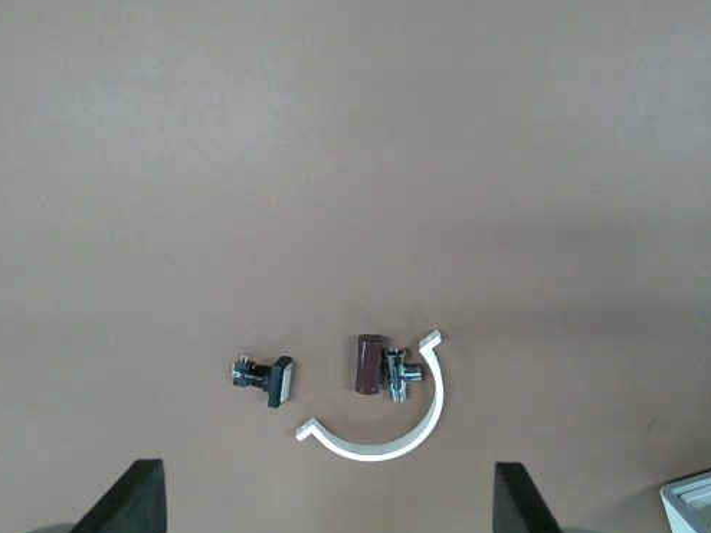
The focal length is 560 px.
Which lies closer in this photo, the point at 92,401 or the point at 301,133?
the point at 301,133

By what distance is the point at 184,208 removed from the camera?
23.61 inches

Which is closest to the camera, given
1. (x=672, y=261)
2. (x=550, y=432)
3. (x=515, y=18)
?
(x=515, y=18)

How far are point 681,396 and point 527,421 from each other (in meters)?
0.17

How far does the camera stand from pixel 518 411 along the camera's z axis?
62.5 cm

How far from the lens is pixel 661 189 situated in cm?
57.4

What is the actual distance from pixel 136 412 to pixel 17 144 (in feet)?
1.05

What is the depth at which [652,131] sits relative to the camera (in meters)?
0.56

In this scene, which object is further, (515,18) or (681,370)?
(681,370)

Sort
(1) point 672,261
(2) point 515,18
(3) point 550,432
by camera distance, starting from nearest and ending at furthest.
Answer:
(2) point 515,18
(1) point 672,261
(3) point 550,432

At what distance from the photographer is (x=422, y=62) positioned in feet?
1.84

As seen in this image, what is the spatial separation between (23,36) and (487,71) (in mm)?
470

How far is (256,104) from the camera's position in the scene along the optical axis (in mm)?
576

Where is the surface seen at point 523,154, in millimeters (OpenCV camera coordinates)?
(173, -115, 574)

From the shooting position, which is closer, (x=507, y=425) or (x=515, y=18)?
(x=515, y=18)

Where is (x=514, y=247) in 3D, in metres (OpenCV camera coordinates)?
(0.169, -0.020, 0.591)

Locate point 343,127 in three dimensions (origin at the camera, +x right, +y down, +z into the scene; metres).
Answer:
(-0.012, -0.142, 0.577)

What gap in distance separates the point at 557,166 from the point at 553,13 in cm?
14.8

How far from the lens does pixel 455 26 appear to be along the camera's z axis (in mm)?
554

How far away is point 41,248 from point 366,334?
37.0cm

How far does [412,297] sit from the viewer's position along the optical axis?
1.988 feet

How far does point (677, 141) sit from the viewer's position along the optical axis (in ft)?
1.85

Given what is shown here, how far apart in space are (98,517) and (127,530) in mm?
10
